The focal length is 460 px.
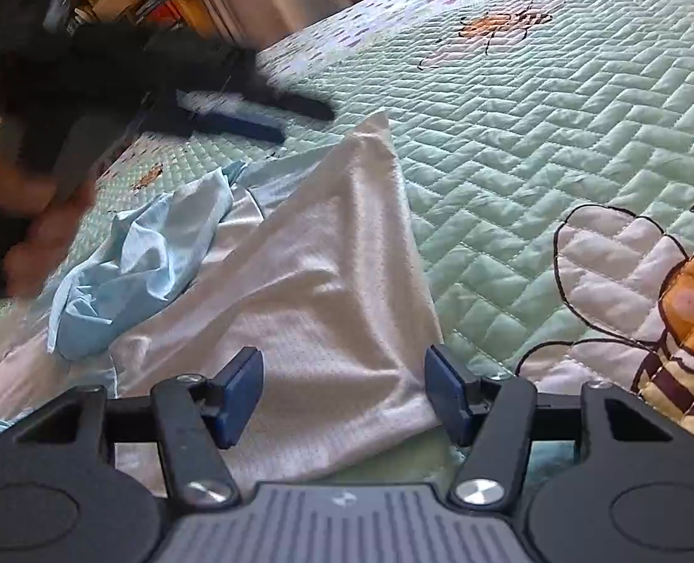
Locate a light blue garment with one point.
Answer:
(140, 265)

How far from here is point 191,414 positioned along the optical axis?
0.082 metres

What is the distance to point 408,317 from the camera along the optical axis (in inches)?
5.95

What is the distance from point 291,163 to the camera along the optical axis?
35.3cm

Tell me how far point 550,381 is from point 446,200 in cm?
11.4

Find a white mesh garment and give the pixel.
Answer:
[327,290]

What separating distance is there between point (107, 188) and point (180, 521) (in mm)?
1015

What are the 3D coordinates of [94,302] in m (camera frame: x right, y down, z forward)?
(-0.166, 0.017, 0.277)

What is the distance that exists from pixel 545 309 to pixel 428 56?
1.184 feet

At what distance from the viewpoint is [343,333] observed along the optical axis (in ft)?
0.505

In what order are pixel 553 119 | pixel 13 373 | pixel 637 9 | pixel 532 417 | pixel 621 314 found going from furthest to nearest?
pixel 13 373, pixel 637 9, pixel 553 119, pixel 621 314, pixel 532 417

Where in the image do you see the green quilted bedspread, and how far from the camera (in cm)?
(625, 104), 19.4 cm

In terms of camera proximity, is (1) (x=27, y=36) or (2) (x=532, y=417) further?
(1) (x=27, y=36)

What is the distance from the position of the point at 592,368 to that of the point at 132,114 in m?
0.185

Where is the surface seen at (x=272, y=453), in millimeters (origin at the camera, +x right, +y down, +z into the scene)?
(-23, 54, 137)

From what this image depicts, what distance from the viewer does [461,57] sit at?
14.60 inches

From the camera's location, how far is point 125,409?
87 mm

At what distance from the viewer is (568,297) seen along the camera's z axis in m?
0.139

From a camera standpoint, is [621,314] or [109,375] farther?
[109,375]

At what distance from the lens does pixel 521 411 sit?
8.2 centimetres
